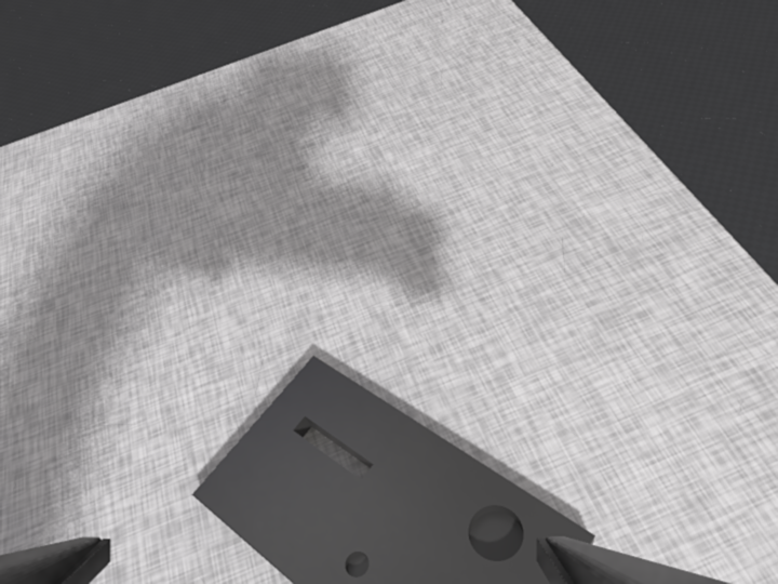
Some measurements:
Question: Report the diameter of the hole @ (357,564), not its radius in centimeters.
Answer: 1 centimeter

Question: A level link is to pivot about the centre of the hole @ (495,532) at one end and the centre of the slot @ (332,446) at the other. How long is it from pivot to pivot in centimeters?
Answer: 8 centimeters

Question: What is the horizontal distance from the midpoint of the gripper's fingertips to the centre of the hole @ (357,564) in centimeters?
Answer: 3 centimeters

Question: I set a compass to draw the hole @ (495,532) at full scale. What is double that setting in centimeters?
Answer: 2 centimeters

